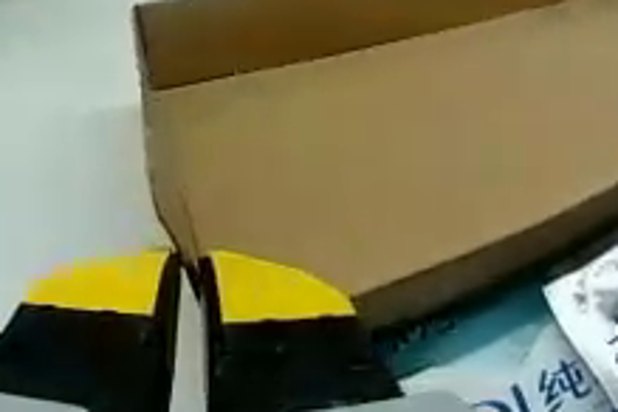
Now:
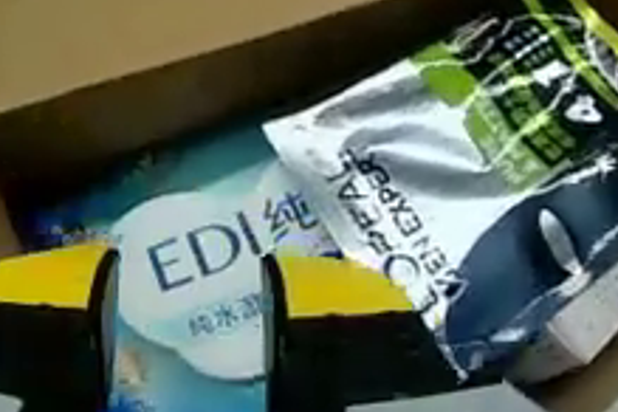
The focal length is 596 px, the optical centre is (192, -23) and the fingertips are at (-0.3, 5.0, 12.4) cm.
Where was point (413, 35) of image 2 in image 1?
out of view
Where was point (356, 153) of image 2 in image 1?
out of view
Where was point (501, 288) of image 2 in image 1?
out of view
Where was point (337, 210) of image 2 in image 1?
[614, 376]
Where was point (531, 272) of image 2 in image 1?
out of view
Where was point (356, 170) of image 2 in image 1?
out of view
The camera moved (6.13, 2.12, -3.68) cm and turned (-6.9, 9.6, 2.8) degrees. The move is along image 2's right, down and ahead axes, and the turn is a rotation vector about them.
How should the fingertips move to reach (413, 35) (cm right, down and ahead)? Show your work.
In image 1: out of view, so can't triangulate
Depth ~ 22.0 cm
Right of the camera ~ 8.6 cm
Down from the camera ~ 2.2 cm
From the fingertips = (right, down, depth) - fingertips = (8.6, 2.2, 22.0) - (-0.3, 5.0, 12.4) = (8.9, -2.8, 9.6) cm
Between the fingers? no
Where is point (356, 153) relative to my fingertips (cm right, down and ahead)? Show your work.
In image 1: out of view, so can't triangulate
Depth ~ 19.7 cm
Right of the camera ~ 5.7 cm
Down from the camera ~ 6.2 cm
From the fingertips = (right, down, depth) - fingertips = (5.7, 6.2, 19.7) - (-0.3, 5.0, 12.4) = (6.0, 1.2, 7.3) cm
Between the fingers? no
